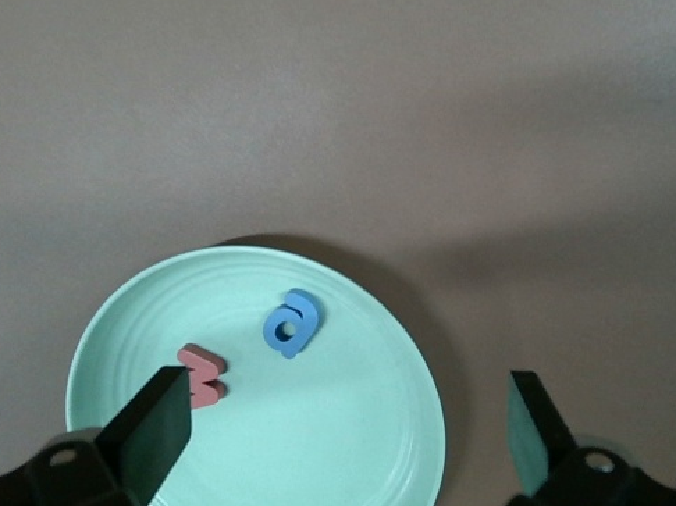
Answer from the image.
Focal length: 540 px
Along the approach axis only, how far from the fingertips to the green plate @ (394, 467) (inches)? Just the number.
4.6
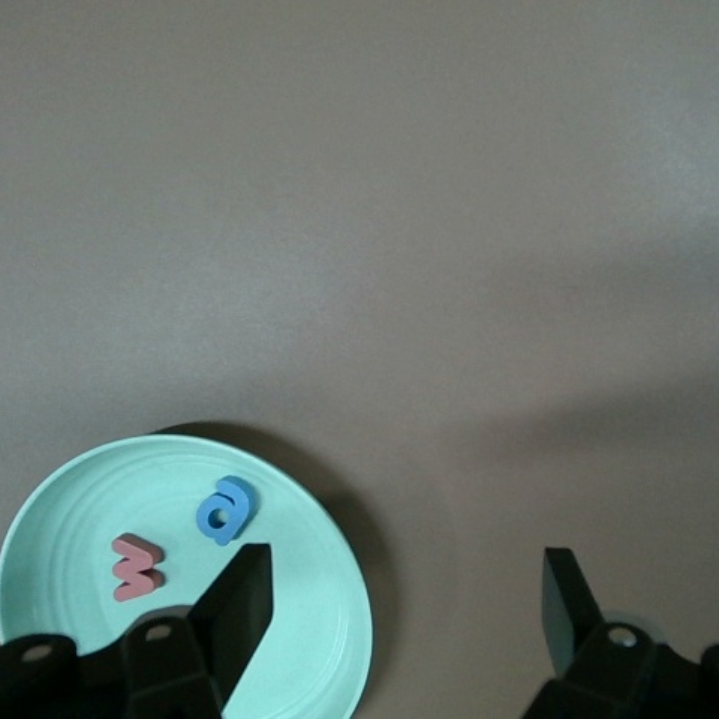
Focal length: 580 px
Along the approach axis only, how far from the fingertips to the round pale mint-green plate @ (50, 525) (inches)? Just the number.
5.5
